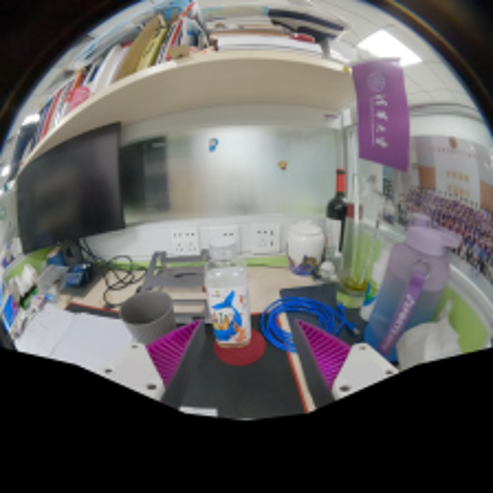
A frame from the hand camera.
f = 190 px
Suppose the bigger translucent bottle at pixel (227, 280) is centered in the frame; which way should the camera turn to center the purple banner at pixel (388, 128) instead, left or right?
right
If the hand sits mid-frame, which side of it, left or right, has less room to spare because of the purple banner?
right
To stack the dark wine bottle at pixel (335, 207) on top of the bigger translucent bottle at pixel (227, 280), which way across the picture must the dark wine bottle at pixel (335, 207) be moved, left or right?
left
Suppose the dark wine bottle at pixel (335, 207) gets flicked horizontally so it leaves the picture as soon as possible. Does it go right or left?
right
